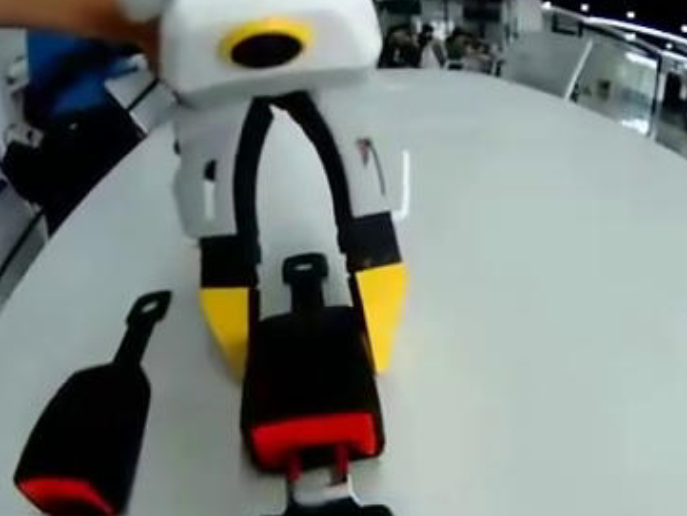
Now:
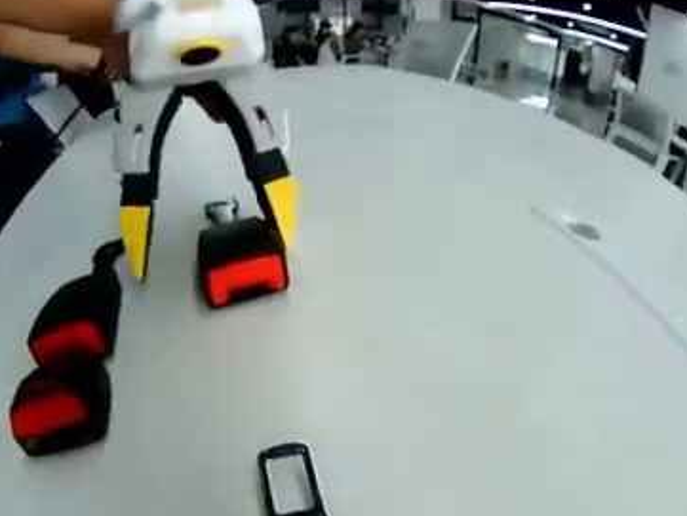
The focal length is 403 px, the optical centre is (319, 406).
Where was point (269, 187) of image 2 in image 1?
[364, 278]
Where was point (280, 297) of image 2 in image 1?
[366, 457]
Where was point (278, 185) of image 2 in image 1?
[379, 276]
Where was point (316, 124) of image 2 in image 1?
[426, 141]
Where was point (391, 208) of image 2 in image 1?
[527, 293]
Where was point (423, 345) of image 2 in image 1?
out of view
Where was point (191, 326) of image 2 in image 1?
[232, 484]
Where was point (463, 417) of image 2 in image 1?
out of view
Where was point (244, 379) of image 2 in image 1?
out of view
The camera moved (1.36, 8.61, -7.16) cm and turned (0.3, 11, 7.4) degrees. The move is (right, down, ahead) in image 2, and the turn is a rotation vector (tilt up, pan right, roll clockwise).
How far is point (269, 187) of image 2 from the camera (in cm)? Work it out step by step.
Match in image 1: (364, 278)
Lens distortion: too large to triangulate
Estimated depth ≈ 22.4 cm
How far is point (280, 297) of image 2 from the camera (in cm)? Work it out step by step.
Match in image 1: (366, 457)
Lens distortion: small
Corrected for the turn = (366, 457) rotated by (-0.3, -11, -7.4) degrees = (295, 457)
Shift in y = 457 − 297 = 160 px
Pixels from centre = 457 − 406 = 51 px
Depth = (focal length × move down − pixels from centre × move ahead) ÷ shift = (403 × 8.61 − 51 × (-7.16)) ÷ 160 = (3469.83 − (-365.16)) ÷ 160 = 3834.99 ÷ 160 = 24.0 cm
